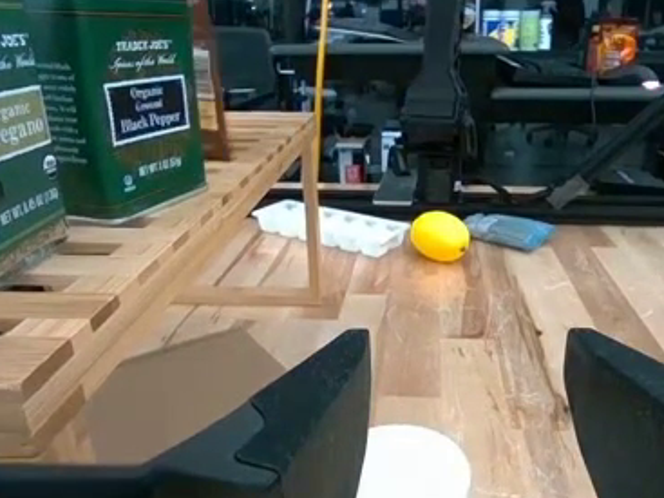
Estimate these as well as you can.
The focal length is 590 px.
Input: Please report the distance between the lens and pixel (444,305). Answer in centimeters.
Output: 52.1
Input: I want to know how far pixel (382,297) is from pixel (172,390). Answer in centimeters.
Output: 25.2
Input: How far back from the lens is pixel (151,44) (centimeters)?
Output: 22.6
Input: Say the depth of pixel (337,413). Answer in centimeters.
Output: 7.9
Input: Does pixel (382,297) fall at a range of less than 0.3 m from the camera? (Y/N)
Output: N
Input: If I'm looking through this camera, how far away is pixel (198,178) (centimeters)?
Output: 26.0
